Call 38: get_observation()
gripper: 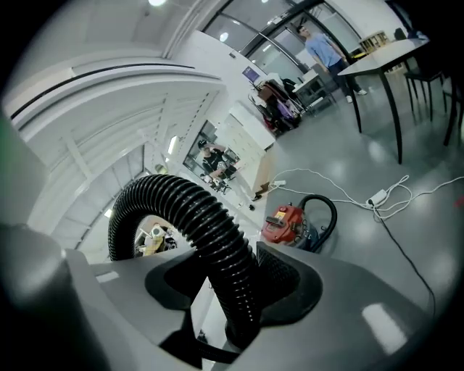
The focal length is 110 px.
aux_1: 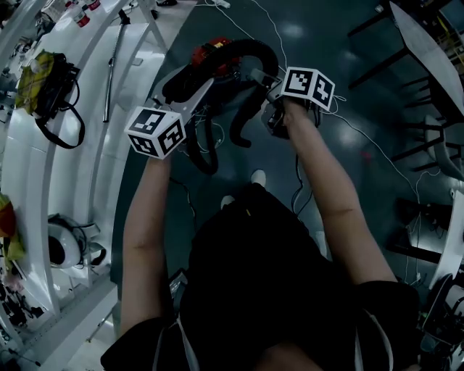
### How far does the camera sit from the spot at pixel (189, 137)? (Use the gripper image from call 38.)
~15.6 feet.

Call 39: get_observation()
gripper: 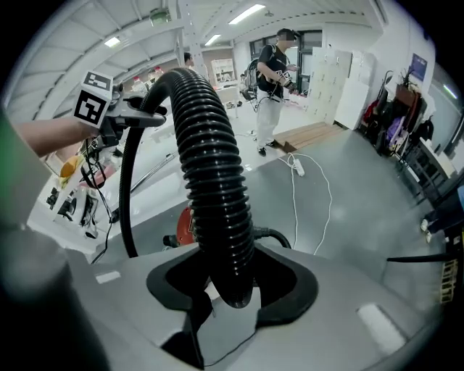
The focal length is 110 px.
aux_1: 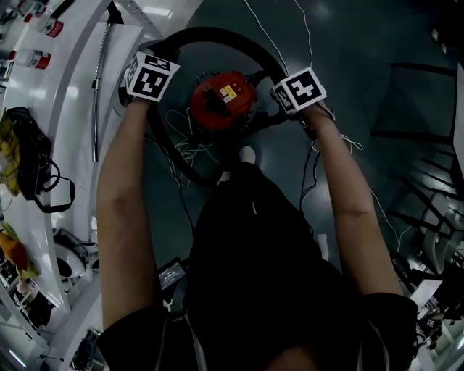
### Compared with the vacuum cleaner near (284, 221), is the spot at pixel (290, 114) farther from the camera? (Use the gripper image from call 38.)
Yes.

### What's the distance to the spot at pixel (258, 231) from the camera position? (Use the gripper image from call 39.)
~1.7 feet.

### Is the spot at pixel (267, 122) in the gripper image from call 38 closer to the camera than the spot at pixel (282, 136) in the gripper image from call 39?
No.

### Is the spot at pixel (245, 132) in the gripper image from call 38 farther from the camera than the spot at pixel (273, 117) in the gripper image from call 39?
Yes.

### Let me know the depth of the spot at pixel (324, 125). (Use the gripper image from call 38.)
~5.0 feet.

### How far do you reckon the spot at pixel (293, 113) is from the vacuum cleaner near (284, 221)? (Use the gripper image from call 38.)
~10.8 feet.

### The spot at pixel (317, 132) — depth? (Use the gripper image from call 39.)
~5.4 feet.

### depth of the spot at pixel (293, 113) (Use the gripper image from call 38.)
~8.2 feet.

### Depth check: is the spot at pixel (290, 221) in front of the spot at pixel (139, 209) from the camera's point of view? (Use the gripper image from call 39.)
Yes.

